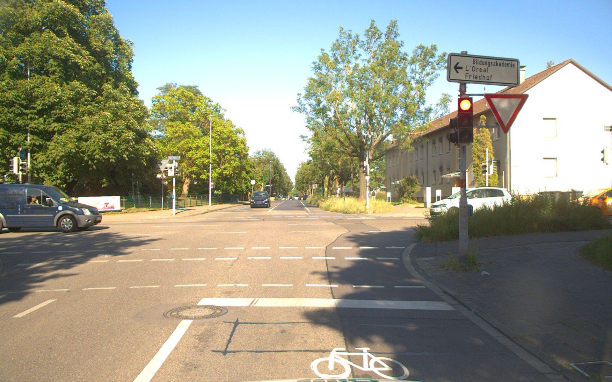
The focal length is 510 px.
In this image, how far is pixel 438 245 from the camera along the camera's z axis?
42.7 feet

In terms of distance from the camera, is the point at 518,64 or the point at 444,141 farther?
the point at 444,141

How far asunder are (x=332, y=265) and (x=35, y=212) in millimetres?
14060

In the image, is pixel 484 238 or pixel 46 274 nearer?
pixel 46 274

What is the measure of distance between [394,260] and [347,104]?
30.1 metres

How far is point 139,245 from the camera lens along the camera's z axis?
569 inches

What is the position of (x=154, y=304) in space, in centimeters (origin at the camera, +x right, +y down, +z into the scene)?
(-208, 148, 685)

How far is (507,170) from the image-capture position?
37.5 m

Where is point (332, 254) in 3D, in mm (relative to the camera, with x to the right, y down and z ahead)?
(505, 1476, 11868)

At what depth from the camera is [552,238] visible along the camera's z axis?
12.1 metres

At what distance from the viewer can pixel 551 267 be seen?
29.5 feet

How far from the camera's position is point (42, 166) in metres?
29.5

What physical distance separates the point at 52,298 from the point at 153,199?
35213mm

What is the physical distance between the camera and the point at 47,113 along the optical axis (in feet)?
97.6

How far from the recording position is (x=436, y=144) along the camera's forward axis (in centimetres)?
5234

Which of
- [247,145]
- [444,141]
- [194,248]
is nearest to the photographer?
[194,248]

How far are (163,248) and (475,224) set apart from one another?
8382 millimetres

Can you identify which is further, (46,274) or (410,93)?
(410,93)

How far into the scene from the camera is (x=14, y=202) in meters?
19.2

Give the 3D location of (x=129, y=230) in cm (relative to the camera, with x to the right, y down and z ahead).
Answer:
(-714, 160, 2023)

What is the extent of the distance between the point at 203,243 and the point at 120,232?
5.97m

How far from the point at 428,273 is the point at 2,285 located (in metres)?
7.41

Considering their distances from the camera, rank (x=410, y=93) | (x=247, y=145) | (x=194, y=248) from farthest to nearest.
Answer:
(x=247, y=145) → (x=410, y=93) → (x=194, y=248)
